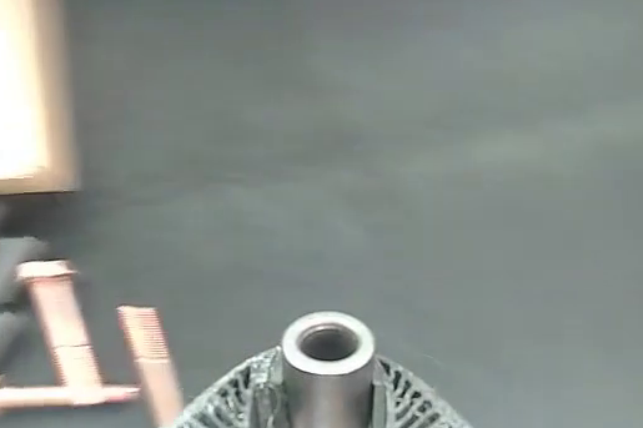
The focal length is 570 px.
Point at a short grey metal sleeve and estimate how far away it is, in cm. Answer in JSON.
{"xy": [328, 421], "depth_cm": 12.2}
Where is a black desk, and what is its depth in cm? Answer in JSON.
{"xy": [531, 177], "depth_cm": 32.7}
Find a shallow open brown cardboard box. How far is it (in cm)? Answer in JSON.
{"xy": [0, 91], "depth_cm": 29.8}
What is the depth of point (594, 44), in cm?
33.8
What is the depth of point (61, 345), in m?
0.30
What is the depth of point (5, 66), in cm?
30.1
